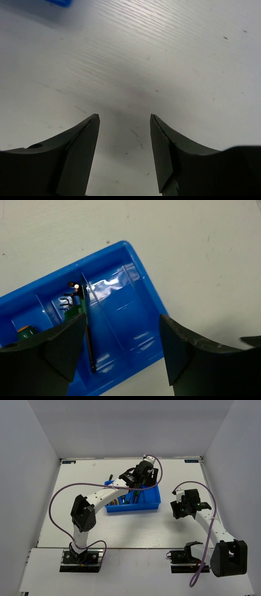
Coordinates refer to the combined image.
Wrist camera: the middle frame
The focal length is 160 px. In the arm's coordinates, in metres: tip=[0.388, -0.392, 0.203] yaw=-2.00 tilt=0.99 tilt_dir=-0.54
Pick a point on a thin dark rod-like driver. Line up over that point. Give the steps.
Thin dark rod-like driver: at (89, 342)
Where the gripper would land: (110, 316)
Offset right in the picture: about -0.042 m
Offset up in the picture: about -0.051 m
Picture right, in the arm's axes = (cos(yaw), sin(yaw)) = (cos(-2.00), sin(-2.00)) = (-0.416, -0.909)
Picture up, in the arm's axes = (-sin(yaw), cos(yaw)) = (0.909, -0.416)
Move = offset right * picture right + offset up * picture up = -0.042 * (-0.416, -0.909) + (-0.051) * (0.909, -0.416) = (-0.029, 0.059) m
Target = tip + move = (0.388, -0.392) + (-0.029, 0.059) = (0.359, -0.333) m
Length of the move = sqrt((-0.029)^2 + 0.059^2) = 0.066 m
Lined up before moving (within 0.02 m)? 0.066 >= 0.02, so no
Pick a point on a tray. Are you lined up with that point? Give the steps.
Tray: at (138, 269)
Where the gripper would land: (110, 316)
Offset right in the picture: about 0.041 m
Offset up in the picture: about 0.077 m
Picture right, in the arm's axes = (cos(yaw), sin(yaw)) = (cos(-2.00), sin(-2.00)) = (-0.416, -0.909)
Picture up, in the arm's axes = (-sin(yaw), cos(yaw)) = (0.909, -0.416)
Move = offset right * picture right + offset up * picture up = 0.041 * (-0.416, -0.909) + 0.077 * (0.909, -0.416) = (0.053, -0.069) m
Target = tip + move = (0.388, -0.392) + (0.053, -0.069) = (0.441, -0.461) m
Length of the move = sqrt(0.053^2 + (-0.069)^2) = 0.087 m
Lined up (within 0.02 m)? 0.087 >= 0.02, so no
